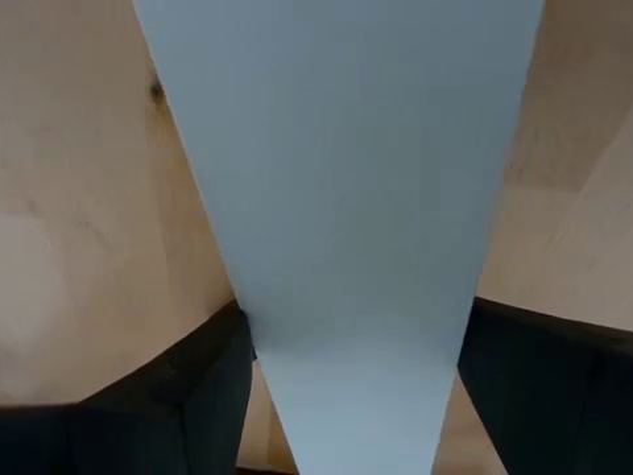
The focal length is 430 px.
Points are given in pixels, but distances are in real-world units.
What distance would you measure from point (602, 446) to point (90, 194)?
5.64 inches

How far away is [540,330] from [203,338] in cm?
6.0

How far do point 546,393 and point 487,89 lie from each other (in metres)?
0.05

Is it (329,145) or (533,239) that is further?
(533,239)

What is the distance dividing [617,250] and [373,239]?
0.10 metres

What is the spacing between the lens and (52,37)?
105mm

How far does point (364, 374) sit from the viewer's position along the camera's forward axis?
0.344ft

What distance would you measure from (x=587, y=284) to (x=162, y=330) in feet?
0.53

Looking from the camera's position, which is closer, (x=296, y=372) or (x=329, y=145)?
(x=329, y=145)

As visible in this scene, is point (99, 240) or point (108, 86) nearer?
point (108, 86)

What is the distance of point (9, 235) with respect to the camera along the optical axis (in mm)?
151

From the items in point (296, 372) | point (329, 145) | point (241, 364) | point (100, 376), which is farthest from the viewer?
point (100, 376)

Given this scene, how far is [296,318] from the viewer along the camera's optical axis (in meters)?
0.09

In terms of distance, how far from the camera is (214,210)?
3.00 inches

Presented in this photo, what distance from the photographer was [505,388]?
83 millimetres

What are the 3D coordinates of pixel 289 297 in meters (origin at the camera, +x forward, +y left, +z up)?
(0.089, 0.006, -0.013)

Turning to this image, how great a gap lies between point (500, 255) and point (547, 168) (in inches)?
1.30

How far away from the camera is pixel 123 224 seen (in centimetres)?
14.3

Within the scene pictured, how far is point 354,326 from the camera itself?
0.306 feet

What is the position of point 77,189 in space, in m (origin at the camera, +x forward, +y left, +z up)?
(0.135, 0.076, 0.015)

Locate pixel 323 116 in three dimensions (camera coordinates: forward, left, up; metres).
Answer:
(0.062, -0.001, 0.018)

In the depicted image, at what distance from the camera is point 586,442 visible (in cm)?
6.5

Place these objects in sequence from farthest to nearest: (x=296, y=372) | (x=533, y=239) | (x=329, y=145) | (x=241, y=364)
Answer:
(x=533, y=239), (x=296, y=372), (x=241, y=364), (x=329, y=145)
